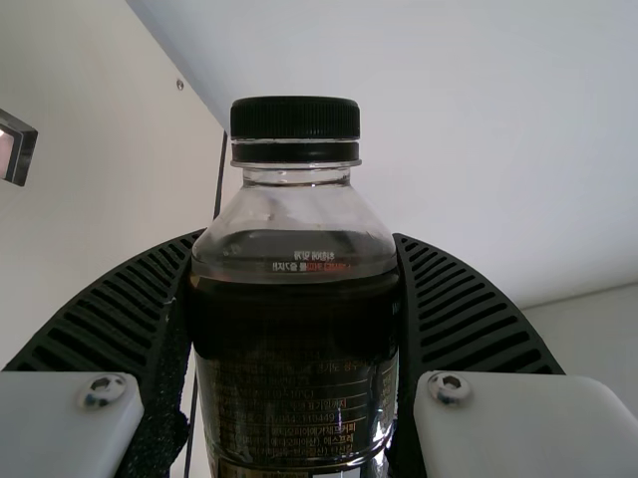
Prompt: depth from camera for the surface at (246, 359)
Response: 9.5 centimetres.

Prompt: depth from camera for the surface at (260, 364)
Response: 9.4 centimetres.

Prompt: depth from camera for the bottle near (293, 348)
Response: 9.3 centimetres.

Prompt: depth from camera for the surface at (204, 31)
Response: 53.5 centimetres.

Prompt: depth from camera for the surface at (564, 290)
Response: 146.8 centimetres.

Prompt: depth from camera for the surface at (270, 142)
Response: 10.0 centimetres.

